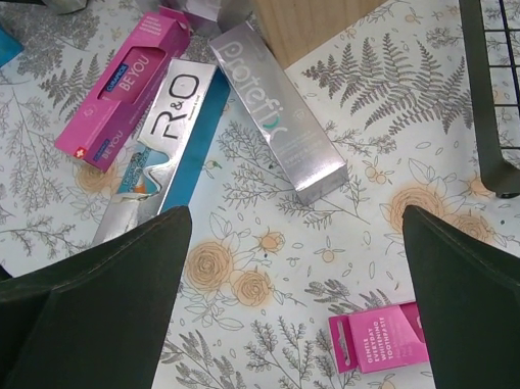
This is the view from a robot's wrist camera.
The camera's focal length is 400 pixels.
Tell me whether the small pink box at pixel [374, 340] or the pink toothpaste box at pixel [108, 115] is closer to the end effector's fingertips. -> the small pink box
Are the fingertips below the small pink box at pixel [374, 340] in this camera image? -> no
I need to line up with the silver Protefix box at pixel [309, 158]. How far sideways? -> right by 0.3 in
